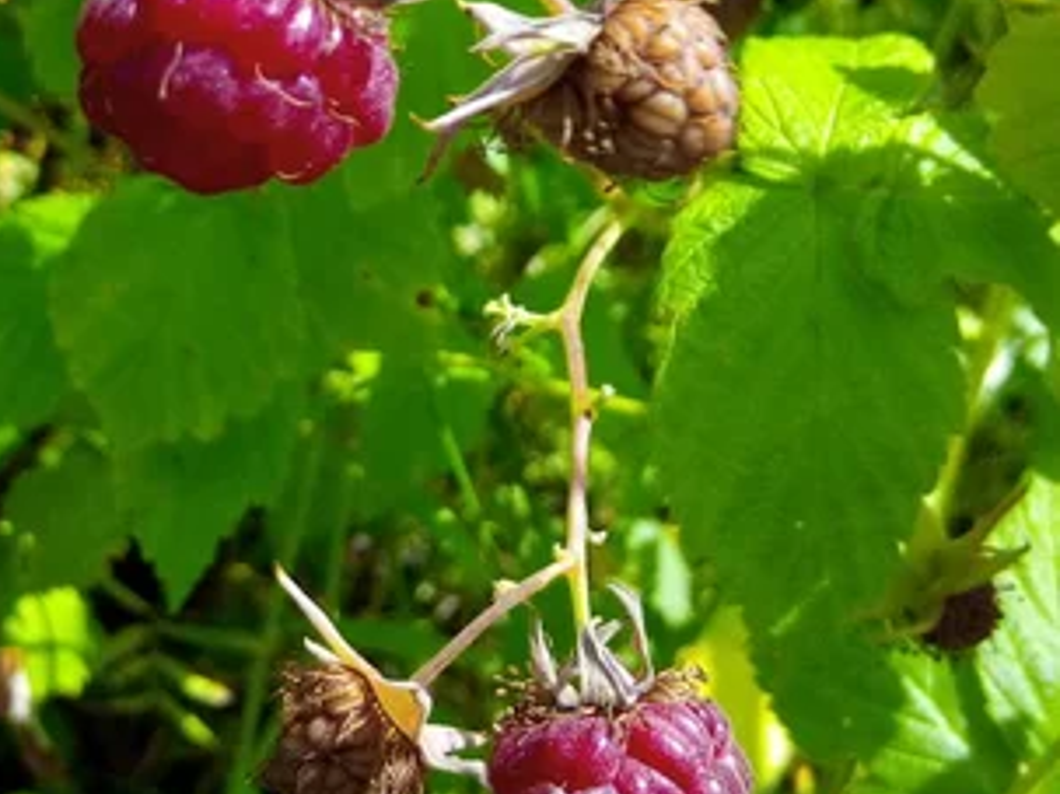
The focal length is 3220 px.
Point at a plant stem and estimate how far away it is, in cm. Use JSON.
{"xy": [582, 421], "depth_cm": 19.0}
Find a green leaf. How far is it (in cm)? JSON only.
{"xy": [809, 369], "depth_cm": 20.7}
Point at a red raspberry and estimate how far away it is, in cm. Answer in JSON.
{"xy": [232, 64], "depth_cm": 16.8}
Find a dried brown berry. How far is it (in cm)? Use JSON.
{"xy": [641, 85], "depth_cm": 17.3}
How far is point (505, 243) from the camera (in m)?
0.298
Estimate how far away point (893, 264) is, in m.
0.210
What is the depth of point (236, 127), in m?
0.169
